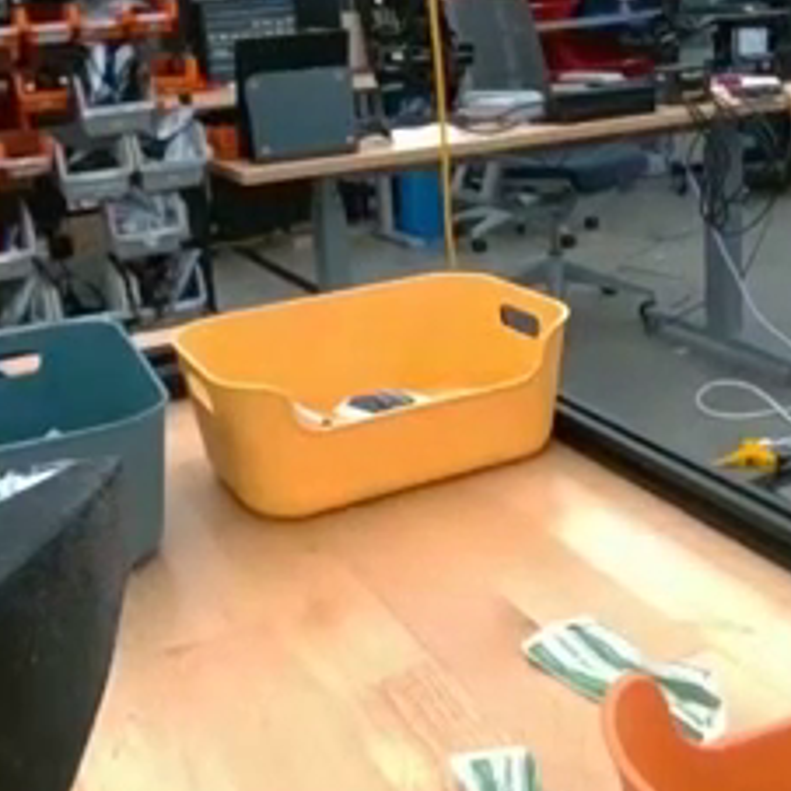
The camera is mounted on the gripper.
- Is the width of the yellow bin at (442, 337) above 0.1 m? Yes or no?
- Yes.
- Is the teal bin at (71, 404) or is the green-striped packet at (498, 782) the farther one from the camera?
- The teal bin.
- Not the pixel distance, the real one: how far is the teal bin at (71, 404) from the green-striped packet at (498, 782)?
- About 0.388 m.
